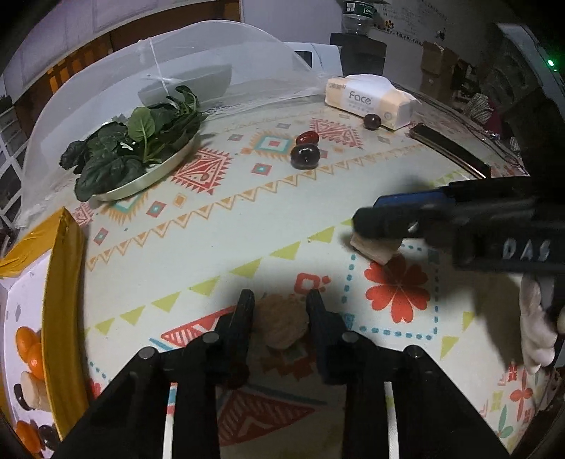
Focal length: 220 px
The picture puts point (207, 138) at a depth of 270 mm.
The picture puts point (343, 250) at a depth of 154 mm.
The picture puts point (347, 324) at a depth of 122 mm.
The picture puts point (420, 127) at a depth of 285 mm.
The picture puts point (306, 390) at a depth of 99 mm.
